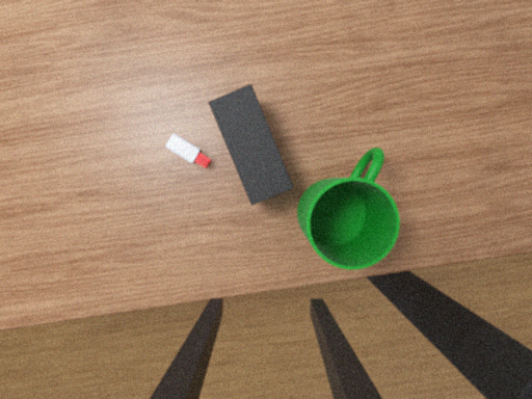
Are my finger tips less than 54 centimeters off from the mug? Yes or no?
yes
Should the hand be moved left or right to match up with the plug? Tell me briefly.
left
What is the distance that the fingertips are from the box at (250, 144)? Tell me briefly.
17.7 centimeters, roughly.
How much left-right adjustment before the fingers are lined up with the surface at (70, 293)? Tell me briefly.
From here, 23.5 centimeters left.
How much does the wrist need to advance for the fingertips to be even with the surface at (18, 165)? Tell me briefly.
Close to 21.1 centimeters.
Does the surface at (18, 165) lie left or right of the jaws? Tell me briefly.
Easy: left.
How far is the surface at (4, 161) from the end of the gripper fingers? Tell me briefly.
Looks like 37.7 centimeters.
